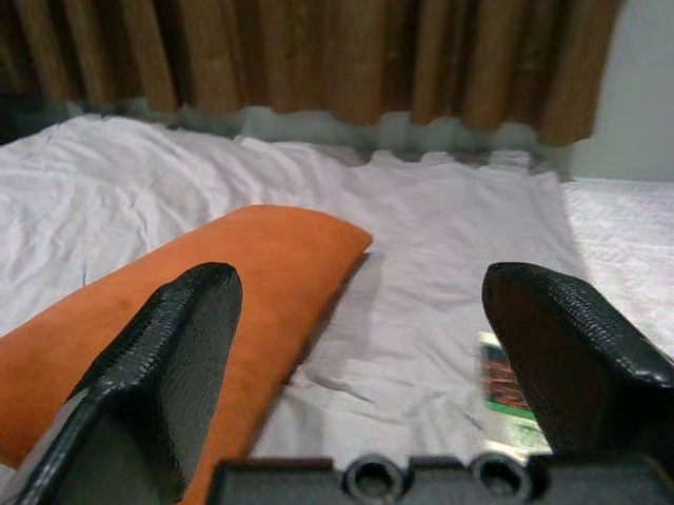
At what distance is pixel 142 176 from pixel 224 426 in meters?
0.745

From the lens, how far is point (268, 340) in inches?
13.82

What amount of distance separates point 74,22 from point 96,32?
0.045 meters

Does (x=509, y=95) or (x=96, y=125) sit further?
(x=96, y=125)

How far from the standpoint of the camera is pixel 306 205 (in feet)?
2.617

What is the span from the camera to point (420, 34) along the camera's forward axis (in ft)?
2.703

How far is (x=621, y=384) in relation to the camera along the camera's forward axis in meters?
0.061

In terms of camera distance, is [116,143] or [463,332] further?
[116,143]

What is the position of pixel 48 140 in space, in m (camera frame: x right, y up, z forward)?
(-0.707, 0.264, 1.048)

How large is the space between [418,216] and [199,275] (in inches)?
27.25

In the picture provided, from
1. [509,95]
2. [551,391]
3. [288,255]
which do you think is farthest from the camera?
[509,95]

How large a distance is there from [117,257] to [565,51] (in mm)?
863

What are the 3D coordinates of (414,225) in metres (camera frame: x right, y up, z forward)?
(0.131, 0.038, 0.728)

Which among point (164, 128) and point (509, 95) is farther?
point (164, 128)

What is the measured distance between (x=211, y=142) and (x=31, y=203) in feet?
1.342

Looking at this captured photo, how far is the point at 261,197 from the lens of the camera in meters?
0.827

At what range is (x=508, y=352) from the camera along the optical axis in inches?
3.79

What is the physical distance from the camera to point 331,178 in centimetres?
90.2

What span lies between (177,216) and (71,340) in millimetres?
483

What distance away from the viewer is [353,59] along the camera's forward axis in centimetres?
84.2

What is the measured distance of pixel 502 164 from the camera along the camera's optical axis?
931mm

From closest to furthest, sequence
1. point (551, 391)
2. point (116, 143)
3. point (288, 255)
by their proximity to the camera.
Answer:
1. point (551, 391)
2. point (288, 255)
3. point (116, 143)

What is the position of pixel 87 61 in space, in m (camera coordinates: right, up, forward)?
(-0.605, 0.453, 1.037)
